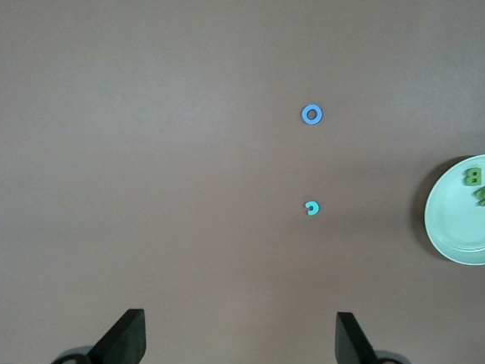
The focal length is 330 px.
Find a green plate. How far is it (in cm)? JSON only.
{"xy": [470, 232], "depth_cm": 58.5}
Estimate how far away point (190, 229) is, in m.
0.605
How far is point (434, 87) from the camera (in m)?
0.539
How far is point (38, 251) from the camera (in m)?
0.623
